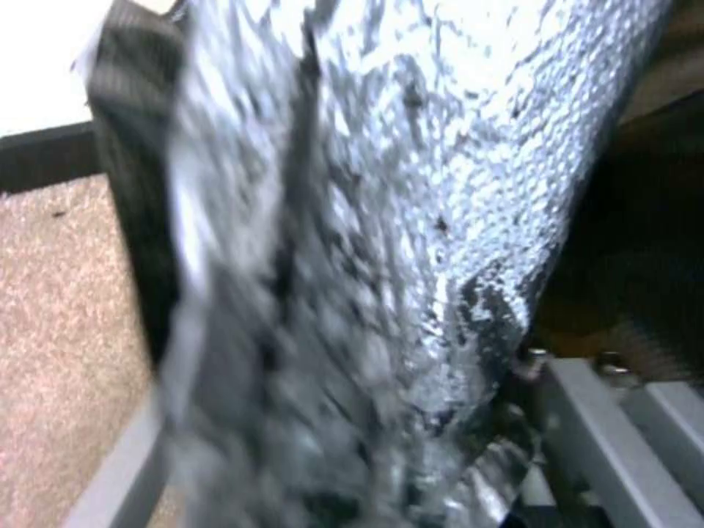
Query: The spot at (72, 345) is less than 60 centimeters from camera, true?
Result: Yes.
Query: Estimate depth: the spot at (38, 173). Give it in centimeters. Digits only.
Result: 36
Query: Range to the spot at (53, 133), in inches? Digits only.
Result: 14
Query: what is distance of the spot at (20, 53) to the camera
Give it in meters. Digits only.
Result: 0.29
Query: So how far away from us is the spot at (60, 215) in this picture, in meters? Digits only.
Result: 0.36
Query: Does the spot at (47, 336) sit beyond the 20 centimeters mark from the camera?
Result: Yes.
